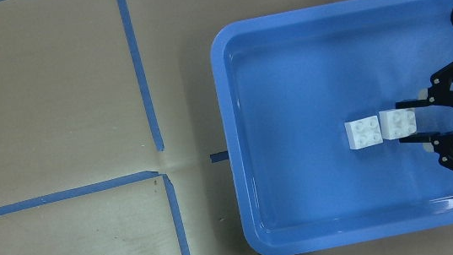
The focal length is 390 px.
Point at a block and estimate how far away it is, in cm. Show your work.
Pixel: (364, 134)
Opposite edges: (348, 136), (380, 128)
Apparent size = sqrt((380 - 348)^2 + (136 - 128)^2) = 33 px
Physical size ≈ 3.6 cm
Distance from the camera = focal length * physical size / apparent size = 390 * 3.6 / 33 = 42.5 cm
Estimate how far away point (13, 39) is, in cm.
45.4
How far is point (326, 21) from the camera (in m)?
0.434
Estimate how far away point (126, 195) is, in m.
0.469
